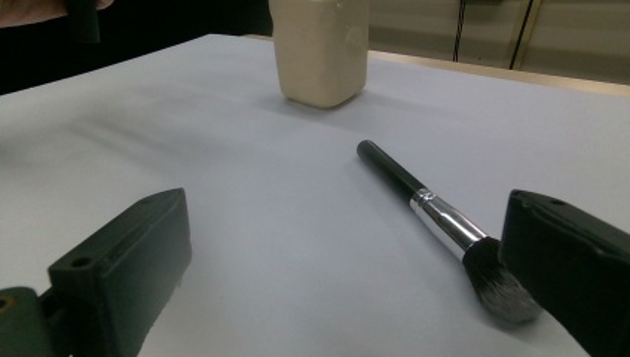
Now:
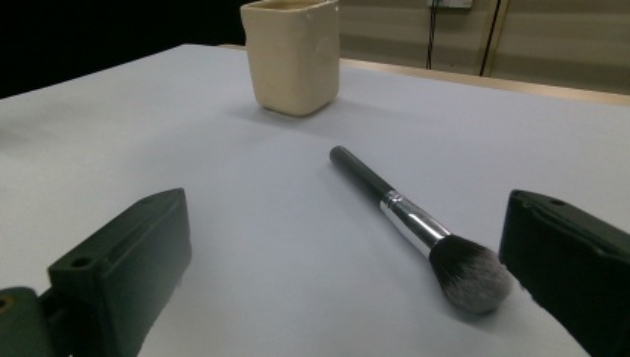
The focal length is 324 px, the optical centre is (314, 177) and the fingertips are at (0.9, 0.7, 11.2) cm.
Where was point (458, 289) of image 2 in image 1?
[496, 295]
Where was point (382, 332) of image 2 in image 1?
[412, 336]
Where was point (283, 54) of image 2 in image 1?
[311, 44]
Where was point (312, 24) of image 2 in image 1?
[342, 14]
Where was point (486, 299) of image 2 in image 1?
[526, 308]
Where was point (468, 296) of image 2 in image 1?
[507, 304]
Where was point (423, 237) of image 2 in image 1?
[457, 239]
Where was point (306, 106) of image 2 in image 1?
[333, 98]
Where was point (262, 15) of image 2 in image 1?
[291, 4]
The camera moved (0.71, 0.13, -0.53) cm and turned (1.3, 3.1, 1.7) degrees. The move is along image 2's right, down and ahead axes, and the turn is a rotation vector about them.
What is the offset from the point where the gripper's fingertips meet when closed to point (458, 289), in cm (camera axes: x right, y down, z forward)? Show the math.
Same point in image 1: (496, 295)
Lens distortion: small
Without the rotation = (496, 295) rotated by (-1.3, -3.1, -1.7) degrees = (478, 295)
Shift in x = 478 − 458 = 20 px
Pixels from centre = 478 − 314 = 164 px
Depth = (focal length × move right − pixels from centre × move ahead) ÷ shift = (324 × 0.71 − 164 × (-0.53)) ÷ 20 = (230.04 − (-86.92)) ÷ 20 = 316.96 ÷ 20 = 15.8 cm
Right of the camera = (x − centre x) × depth ÷ focal length = (458 − 314) × 15.8 ÷ 324 = 7.0 cm
Down from the camera = (y − centre y) × depth ÷ focal length = (289 − 177) × 15.8 ÷ 324 = 5.5 cm
From the fingertips = (right, down, depth) − fingertips = (7.0, 5.5, 15.8) − (0.9, 0.7, 11.2) = (6.1, 4.8, 4.6) cm
Between the fingers? no
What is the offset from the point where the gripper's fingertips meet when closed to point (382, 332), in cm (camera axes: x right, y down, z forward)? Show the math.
Same point in image 1: (412, 336)
Lens distortion: small
Without the rotation = (412, 336) rotated by (-1.3, -3.1, -1.7) degrees = (399, 340)
Shift in x = 399 − 382 = 17 px
Pixels from centre = 399 − 314 = 85 px
Depth = (focal length × move right − pixels from centre × move ahead) ÷ shift = (324 × 0.71 − 85 × (-0.53)) ÷ 17 = (230.04 − (-45.05)) ÷ 17 = 275.09 ÷ 17 = 16.2 cm
Right of the camera = (x − centre x) × depth ÷ focal length = (382 − 314) × 16.2 ÷ 324 = 3.4 cm
Down from the camera = (y − centre y) × depth ÷ focal length = (332 − 177) × 16.2 ÷ 324 = 7.8 cm
From the fingertips = (right, down, depth) − fingertips = (3.4, 7.8, 16.2) − (0.9, 0.7, 11.2) = (2.5, 7.1, 5.0) cm
Between the fingers? no
